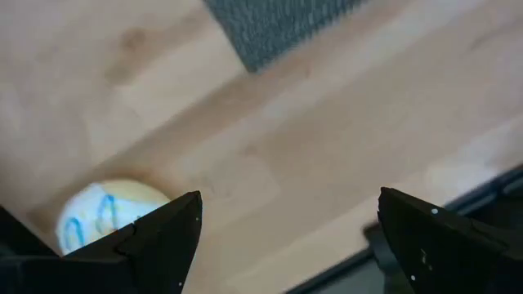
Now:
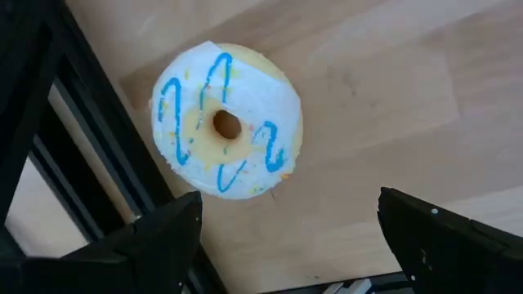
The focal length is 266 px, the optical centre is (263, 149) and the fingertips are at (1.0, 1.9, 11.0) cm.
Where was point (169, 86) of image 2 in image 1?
[70, 224]
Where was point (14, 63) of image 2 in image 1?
out of view
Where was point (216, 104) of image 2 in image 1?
[110, 230]
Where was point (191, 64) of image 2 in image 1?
[83, 207]
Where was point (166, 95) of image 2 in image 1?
[69, 230]
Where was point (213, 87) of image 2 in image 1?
[105, 219]
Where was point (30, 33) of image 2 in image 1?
out of view
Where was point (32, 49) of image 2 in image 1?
out of view
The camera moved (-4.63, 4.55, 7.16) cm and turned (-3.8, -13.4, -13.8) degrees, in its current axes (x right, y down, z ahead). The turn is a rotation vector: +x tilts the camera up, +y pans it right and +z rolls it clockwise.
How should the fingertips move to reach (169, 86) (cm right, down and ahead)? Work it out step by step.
In image 1: (70, 224)
Lens distortion: small
Corrected for the turn = (70, 224) rotated by (3.8, 13.4, 13.8) degrees = (145, 163)
Parallax in y = 163 - 86 = 77 px
Pixels from centre = 163 - 149 = 14 px
Depth = (focal length * move down - pixels from centre * move ahead) / parallax = (266 * 4.55 - 14 * 7.16) / 77 = (1210.3 - 100.24) / 77 = 1110.06 / 77 = 14.4 cm
Right of the camera = (x - centre x) * depth / focal length = (169 - 263) * 14.4 / 266 = -5.1 cm
Down from the camera = (y - centre y) * depth / focal length = (86 - 149) * 14.4 / 266 = -3.4 cm
From the fingertips = (right, down, depth) - fingertips = (-5.1, -3.4, 14.4) - (1.0, 1.9, 11.0) = (-6.1, -5.3, 3.4) cm
Between the fingers? no
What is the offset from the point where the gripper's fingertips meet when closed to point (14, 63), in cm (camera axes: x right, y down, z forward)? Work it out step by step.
In image 1: out of view, so can't triangulate
Depth by eye ~ 13.3 cm
Right of the camera ~ -12.7 cm
Down from the camera ~ -4.4 cm
From the fingertips = (right, down, depth) - fingertips = (-12.7, -4.4, 13.3) - (1.0, 1.9, 11.0) = (-13.7, -6.3, 2.3) cm
Between the fingers? no
